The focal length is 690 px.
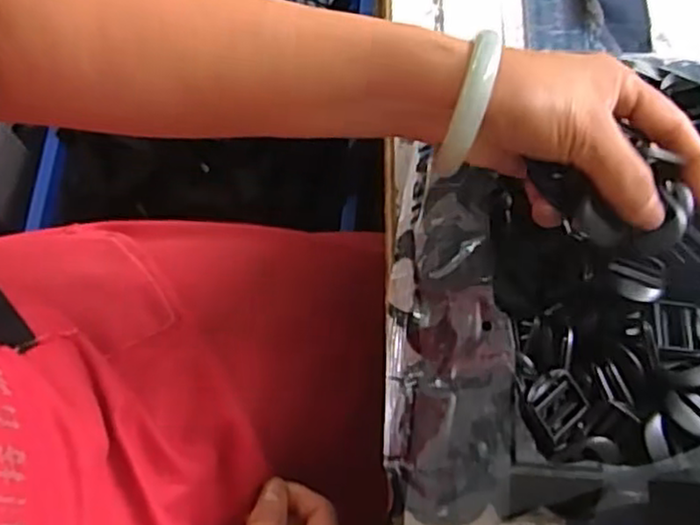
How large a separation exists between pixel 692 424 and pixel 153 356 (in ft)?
0.964

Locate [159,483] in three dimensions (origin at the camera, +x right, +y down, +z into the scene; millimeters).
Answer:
(-103, 119, 375)

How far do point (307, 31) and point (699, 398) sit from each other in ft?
0.844

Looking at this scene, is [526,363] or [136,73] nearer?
[136,73]

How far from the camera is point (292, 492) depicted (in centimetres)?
41.7

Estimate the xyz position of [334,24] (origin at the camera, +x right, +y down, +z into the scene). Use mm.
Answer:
(-7, -108, 314)

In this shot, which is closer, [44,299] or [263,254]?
[44,299]

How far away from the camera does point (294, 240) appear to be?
1.592 ft

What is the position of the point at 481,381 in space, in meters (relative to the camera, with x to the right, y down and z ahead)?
(0.066, 0.060, 0.346)

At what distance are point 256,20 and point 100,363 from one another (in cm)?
20.7

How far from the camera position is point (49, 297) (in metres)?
0.422

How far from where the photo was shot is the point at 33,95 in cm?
32.6

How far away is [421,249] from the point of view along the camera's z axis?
0.382m

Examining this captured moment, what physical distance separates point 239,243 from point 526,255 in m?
0.200

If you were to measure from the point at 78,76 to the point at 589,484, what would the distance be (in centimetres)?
30.1

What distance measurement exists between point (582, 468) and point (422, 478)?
76 mm

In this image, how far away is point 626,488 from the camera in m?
0.324

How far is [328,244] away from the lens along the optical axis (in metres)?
0.490

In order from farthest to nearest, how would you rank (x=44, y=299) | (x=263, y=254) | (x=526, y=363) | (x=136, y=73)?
1. (x=263, y=254)
2. (x=44, y=299)
3. (x=526, y=363)
4. (x=136, y=73)

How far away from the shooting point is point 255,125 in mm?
344

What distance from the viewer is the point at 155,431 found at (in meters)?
0.387

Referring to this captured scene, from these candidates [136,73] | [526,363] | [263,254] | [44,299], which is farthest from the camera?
[263,254]

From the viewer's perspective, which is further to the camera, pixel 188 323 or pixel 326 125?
pixel 188 323
